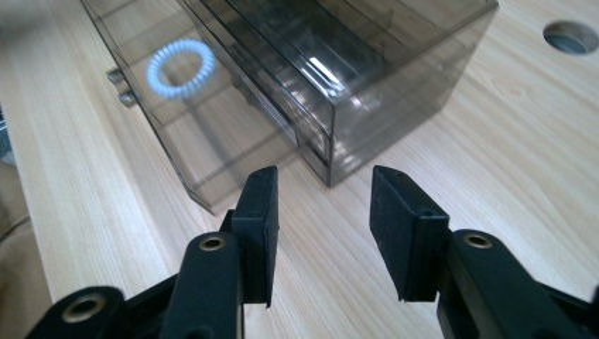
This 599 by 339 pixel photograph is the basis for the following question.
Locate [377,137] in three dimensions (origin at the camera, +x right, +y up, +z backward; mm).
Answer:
(60, 24, -232)

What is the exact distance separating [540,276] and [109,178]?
350mm

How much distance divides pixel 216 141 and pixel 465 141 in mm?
220

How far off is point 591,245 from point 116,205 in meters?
0.368

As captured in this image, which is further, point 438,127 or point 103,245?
point 438,127

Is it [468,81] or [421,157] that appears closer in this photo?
[421,157]

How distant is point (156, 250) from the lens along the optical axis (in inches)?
9.46

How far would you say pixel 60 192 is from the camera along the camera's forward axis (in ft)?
0.885

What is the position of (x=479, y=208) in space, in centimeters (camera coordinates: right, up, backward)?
(14.0, -3.0, -23.7)

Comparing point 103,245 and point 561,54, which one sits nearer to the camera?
point 103,245

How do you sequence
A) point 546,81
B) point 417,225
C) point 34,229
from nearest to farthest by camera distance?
point 417,225
point 34,229
point 546,81

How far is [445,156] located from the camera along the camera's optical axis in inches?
10.20

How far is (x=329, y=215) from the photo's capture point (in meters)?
0.243

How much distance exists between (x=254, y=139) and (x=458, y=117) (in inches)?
7.26

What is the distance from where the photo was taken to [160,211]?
25.5cm

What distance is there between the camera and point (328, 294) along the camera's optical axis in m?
0.217

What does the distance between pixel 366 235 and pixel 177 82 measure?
24.2cm

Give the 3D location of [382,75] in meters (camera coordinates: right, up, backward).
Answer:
(0.046, 0.052, -0.169)

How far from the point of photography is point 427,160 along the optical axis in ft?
0.848

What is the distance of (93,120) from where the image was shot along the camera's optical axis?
30.5 centimetres

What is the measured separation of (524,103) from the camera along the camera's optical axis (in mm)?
278

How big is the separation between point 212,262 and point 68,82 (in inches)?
14.76

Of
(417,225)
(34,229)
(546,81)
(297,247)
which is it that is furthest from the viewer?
(546,81)
